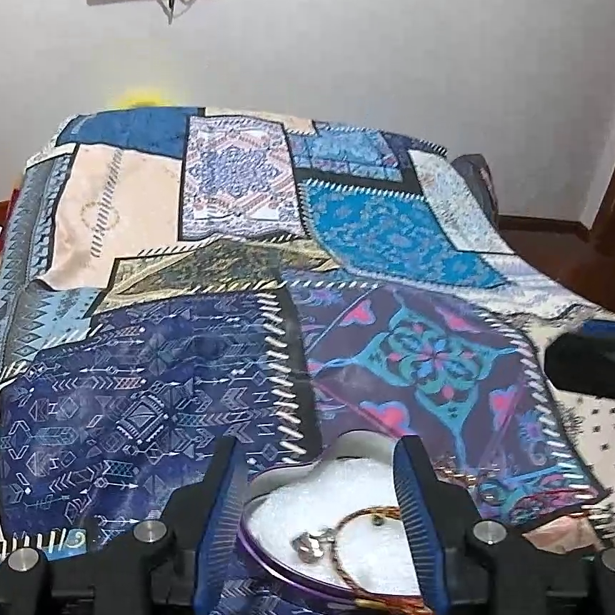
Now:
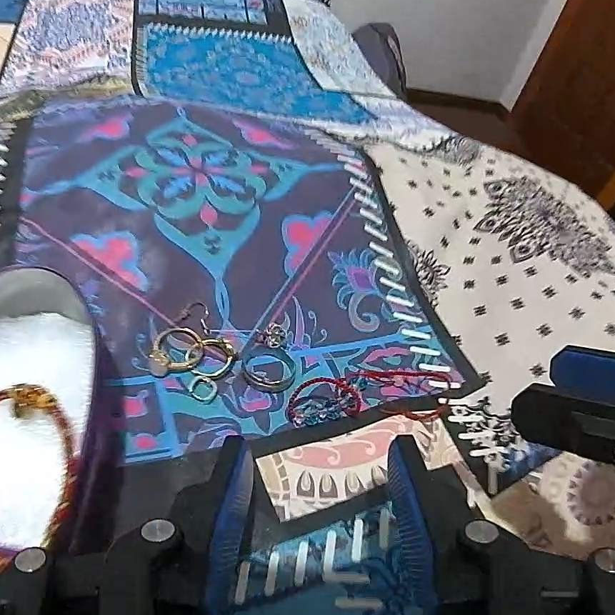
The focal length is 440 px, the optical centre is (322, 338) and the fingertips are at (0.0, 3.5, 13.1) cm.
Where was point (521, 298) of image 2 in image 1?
out of view
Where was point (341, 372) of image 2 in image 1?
[530, 492]
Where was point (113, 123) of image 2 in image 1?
[360, 309]
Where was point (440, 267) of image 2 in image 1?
[577, 418]
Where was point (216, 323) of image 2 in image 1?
[459, 464]
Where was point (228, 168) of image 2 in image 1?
[450, 353]
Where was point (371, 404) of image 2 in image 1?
[550, 510]
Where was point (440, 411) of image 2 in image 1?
[585, 513]
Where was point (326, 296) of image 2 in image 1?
[516, 443]
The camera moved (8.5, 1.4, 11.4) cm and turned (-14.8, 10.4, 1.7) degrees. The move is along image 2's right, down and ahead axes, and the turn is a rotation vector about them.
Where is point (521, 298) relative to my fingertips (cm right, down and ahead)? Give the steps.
Same point in image 1: out of view, so can't triangulate
Depth by eye ≈ 21.1 cm
Right of the camera ≈ 10.3 cm
Down from the camera ≈ -2.1 cm
From the fingertips = (right, down, depth) − fingertips = (10.3, -2.1, 21.1) − (0.0, 3.5, 13.1) = (10.3, -5.6, 8.0) cm
Between the fingers? no
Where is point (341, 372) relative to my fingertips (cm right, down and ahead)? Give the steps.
Same point in image 1: (530, 492)
Lens distortion: too large to triangulate
Depth by eye ≈ 19.0 cm
Right of the camera = (x − centre x) × depth ÷ focal length = (341 − 322) × 19.0 ÷ 440 = 0.8 cm
Down from the camera = (y − centre y) × depth ÷ focal length = (372 − 338) × 19.0 ÷ 440 = 1.5 cm
From the fingertips = (right, down, depth) − fingertips = (0.8, 1.5, 19.0) − (0.0, 3.5, 13.1) = (0.8, -2.0, 5.9) cm
Between the fingers? no
